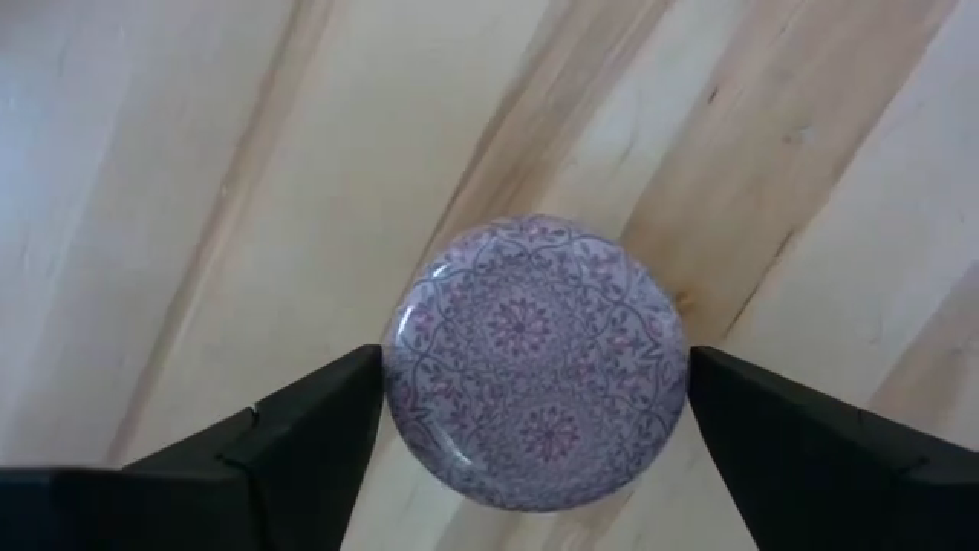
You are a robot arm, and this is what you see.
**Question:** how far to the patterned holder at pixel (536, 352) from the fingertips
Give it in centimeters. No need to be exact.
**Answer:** 2

